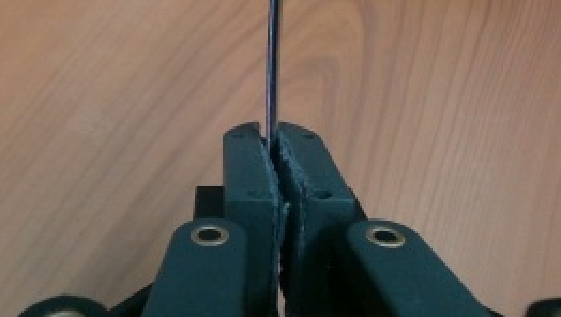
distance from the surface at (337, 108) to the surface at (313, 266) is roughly 11 centimeters
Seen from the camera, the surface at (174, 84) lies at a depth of 17 centimeters.
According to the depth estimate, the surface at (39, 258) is 13 centimeters from the camera.
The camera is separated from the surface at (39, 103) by 15 centimeters.
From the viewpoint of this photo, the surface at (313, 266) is 8 centimeters away.
